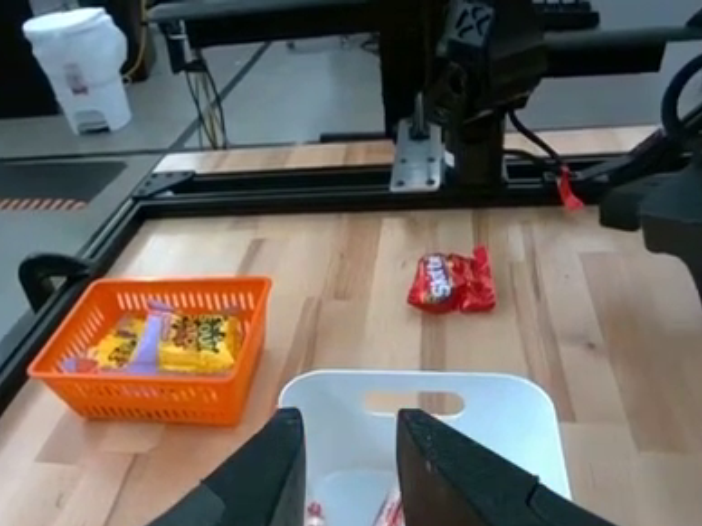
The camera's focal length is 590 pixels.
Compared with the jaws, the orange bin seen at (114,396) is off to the left.
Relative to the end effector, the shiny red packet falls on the right.
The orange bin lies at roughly 40.4 centimeters from the camera.
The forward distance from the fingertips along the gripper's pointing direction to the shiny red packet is 35.3 centimeters.
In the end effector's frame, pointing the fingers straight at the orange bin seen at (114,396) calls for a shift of 13.8 centimeters to the left and 12.5 centimeters down.
